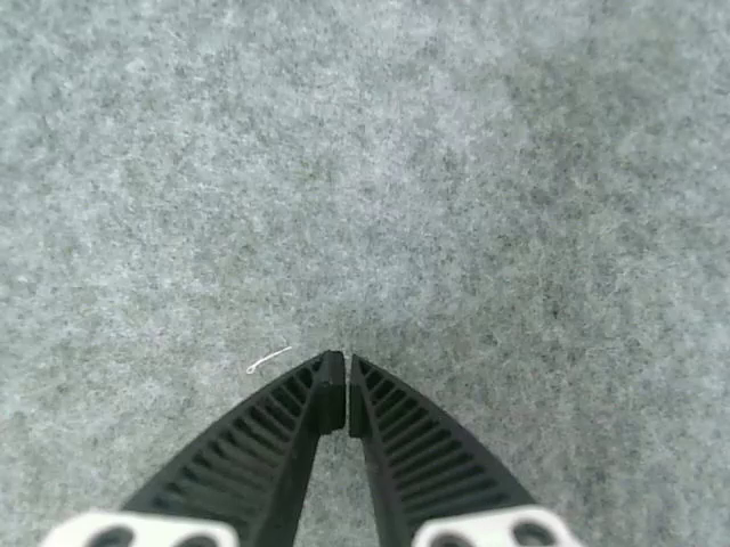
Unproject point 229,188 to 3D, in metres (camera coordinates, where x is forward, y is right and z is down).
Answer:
(0.138, -0.039, -0.023)

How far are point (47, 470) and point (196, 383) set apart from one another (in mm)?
42

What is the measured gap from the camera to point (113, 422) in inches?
5.16

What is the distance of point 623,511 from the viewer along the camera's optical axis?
0.136m

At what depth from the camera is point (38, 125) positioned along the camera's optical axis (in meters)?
0.136

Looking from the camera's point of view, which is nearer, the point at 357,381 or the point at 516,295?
the point at 357,381

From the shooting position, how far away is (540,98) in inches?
5.71

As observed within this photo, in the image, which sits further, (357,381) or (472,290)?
(472,290)

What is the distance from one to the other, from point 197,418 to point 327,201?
0.066 m

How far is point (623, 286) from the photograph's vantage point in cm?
14.2

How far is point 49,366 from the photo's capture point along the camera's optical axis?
5.16 inches

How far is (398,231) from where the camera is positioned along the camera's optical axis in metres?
0.139

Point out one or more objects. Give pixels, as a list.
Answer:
- tiny white thread [262,359]

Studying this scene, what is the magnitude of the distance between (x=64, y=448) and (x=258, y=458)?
0.070m

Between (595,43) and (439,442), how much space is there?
12.1cm

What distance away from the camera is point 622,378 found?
139 millimetres

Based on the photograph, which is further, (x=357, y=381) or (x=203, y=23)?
(x=203, y=23)

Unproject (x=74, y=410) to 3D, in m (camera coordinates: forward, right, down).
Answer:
(0.131, -0.076, 0.035)
